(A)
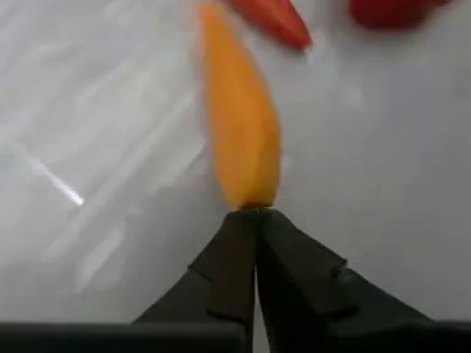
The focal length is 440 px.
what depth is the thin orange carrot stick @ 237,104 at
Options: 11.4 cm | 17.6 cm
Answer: 11.4 cm
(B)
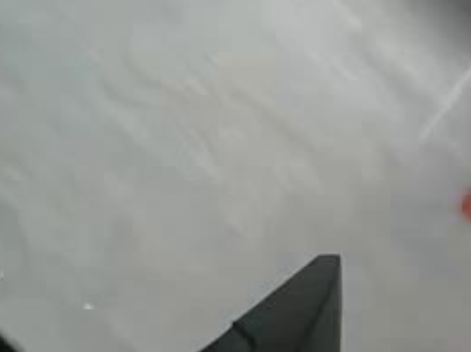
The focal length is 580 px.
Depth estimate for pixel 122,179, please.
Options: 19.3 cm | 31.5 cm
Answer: 31.5 cm
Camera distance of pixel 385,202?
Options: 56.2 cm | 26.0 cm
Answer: 26.0 cm
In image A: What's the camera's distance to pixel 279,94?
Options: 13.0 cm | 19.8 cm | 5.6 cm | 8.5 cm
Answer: 13.0 cm
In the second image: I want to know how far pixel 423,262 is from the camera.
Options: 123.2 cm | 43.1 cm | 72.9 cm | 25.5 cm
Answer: 25.5 cm
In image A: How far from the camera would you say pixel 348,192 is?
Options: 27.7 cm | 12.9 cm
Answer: 12.9 cm
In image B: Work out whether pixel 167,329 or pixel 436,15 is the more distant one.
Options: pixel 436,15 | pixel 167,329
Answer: pixel 167,329
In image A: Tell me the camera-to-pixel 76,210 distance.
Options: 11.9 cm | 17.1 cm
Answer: 11.9 cm
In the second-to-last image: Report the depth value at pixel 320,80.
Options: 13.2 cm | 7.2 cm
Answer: 13.2 cm
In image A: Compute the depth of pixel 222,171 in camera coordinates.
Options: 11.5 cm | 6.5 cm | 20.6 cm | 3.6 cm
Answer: 11.5 cm
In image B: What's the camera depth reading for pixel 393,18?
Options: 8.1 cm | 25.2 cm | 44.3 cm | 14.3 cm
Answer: 25.2 cm
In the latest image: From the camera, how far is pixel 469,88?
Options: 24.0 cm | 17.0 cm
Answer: 24.0 cm
